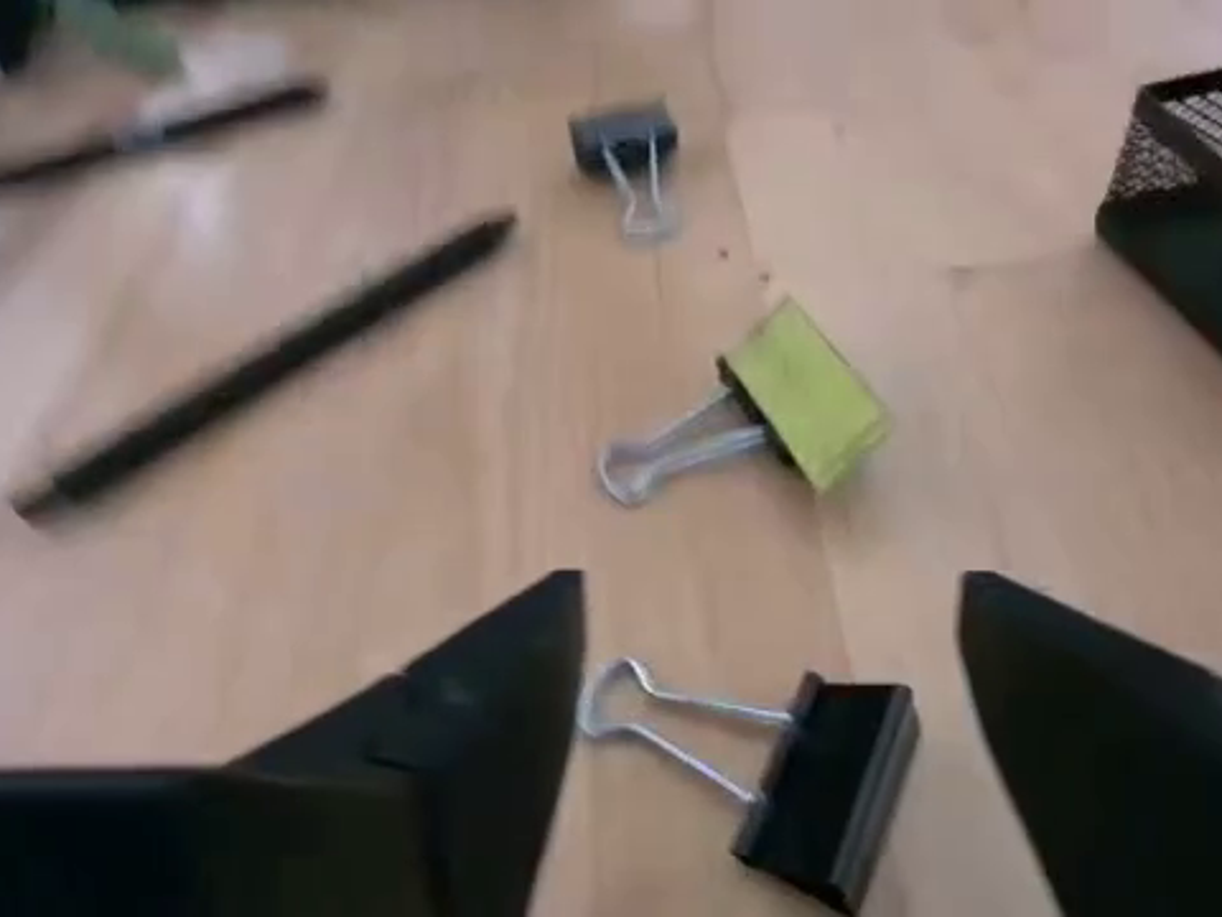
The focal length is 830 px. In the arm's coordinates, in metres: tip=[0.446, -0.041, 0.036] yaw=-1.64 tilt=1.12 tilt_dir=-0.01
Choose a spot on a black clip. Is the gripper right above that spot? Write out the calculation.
Black clip: pixel (767, 762)
Where the gripper would land: (783, 728)
Gap right in the image ≈ -0.003 m
Gap up in the image ≈ -0.003 m
Image right, in the arm's axes = (cos(yaw), sin(yaw)) = (cos(-1.64), sin(-1.64)) = (-0.069, -0.998)
Image up, in the arm's axes = (-sin(yaw), cos(yaw)) = (0.998, -0.069)
Move = gap right * image right + gap up * image up = -0.003 * (-0.069, -0.998) + (-0.003) * (0.998, -0.069) = (-0.003, 0.003) m
Target = tip + move = (0.446, -0.041) + (-0.003, 0.003) = (0.443, -0.038) m
Distance to move = sqrt((-0.003)^2 + 0.003^2) = 0.004 m
Lined up (within 0.02 m)? 0.004 < 0.02, so yes
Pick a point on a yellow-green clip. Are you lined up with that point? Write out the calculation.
Yellow-green clip: pixel (765, 424)
Where the gripper would land: (783, 728)
Gap right in the image ≈ 0.001 m
Gap up in the image ≈ 0.070 m
Image right, in the arm's axes = (cos(yaw), sin(yaw)) = (cos(-1.64), sin(-1.64)) = (-0.069, -0.998)
Image up, in the arm's axes = (-sin(yaw), cos(yaw)) = (0.998, -0.069)
Move = gap right * image right + gap up * image up = 0.001 * (-0.069, -0.998) + 0.070 * (0.998, -0.069) = (0.070, -0.006) m
Target = tip + move = (0.446, -0.041) + (0.070, -0.006) = (0.516, -0.047) m
Distance to move = sqrt(0.070^2 + (-0.006)^2) = 0.070 m
Lined up (within 0.02 m)? 0.070 >= 0.02, so no
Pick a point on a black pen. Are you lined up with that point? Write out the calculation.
Black pen: pixel (255, 370)
Where the gripper would land: (783, 728)
Gap right in the image ≈ -0.126 m
Gap up in the image ≈ 0.101 m
Image right, in the arm's axes = (cos(yaw), sin(yaw)) = (cos(-1.64), sin(-1.64)) = (-0.069, -0.998)
Image up, in the arm's axes = (-sin(yaw), cos(yaw)) = (0.998, -0.069)
Move = gap right * image right + gap up * image up = -0.126 * (-0.069, -0.998) + 0.101 * (0.998, -0.069) = (0.109, 0.119) m
Target = tip + move = (0.446, -0.041) + (0.109, 0.119) = (0.555, 0.078) m
Distance to move = sqrt(0.109^2 + 0.119^2) = 0.161 m
Lined up (within 0.02 m)? 0.161 >= 0.02, so no
